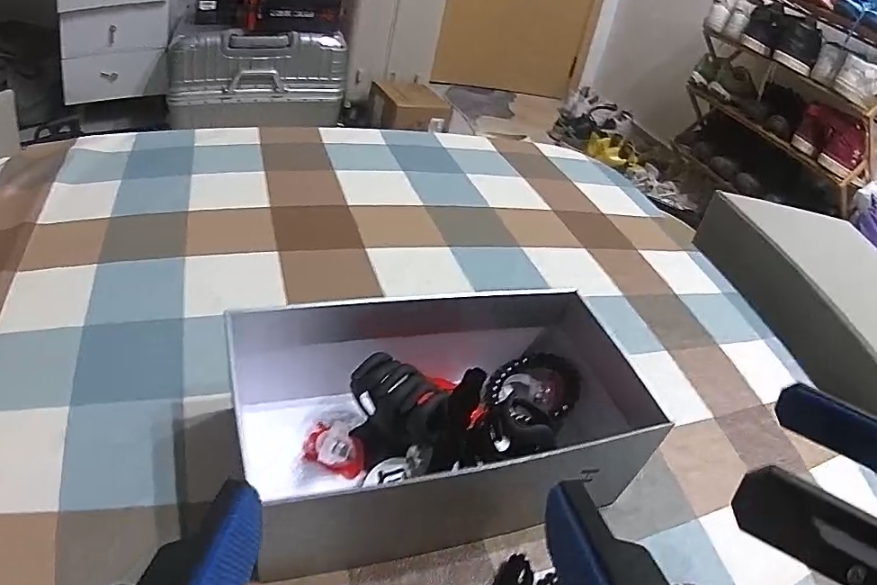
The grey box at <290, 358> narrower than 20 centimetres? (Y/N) Y
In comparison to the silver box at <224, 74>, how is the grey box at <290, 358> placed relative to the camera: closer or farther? closer
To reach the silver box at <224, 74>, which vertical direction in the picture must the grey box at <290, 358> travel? up
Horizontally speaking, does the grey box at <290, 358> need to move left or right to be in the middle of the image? right
